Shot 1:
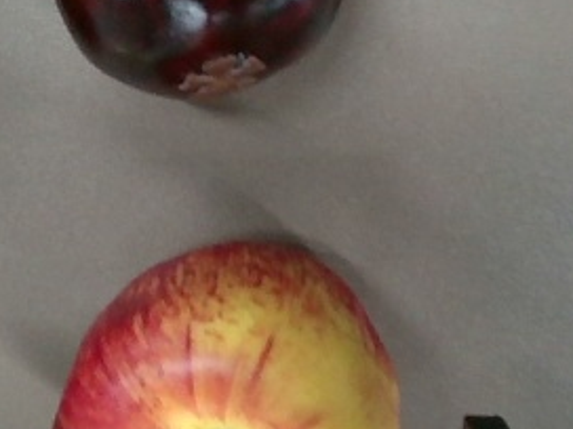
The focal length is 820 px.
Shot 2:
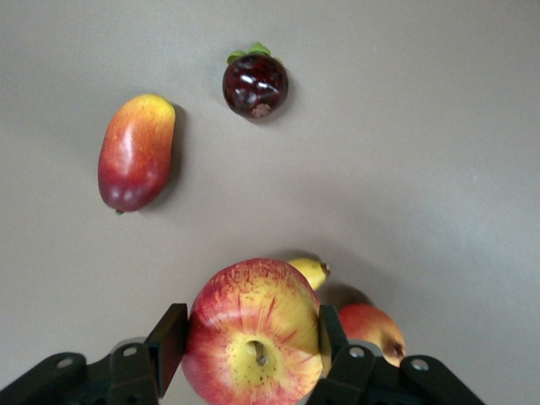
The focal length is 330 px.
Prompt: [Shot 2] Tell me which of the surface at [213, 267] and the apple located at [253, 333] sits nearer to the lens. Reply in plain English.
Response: The apple located at [253, 333] is closer to the camera.

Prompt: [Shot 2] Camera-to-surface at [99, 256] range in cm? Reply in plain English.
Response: Close to 38.4 cm.

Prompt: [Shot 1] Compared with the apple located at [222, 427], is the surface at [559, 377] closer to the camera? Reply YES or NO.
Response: NO

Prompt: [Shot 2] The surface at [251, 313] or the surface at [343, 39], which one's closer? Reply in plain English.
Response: the surface at [251, 313]

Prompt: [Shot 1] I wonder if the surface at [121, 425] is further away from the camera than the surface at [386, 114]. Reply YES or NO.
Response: NO

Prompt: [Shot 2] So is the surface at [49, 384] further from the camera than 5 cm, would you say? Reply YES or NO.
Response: YES

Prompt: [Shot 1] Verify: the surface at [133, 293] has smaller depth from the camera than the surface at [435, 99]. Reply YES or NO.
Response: YES

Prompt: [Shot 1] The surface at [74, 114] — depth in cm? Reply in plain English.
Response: Somewhere near 20.5 cm.

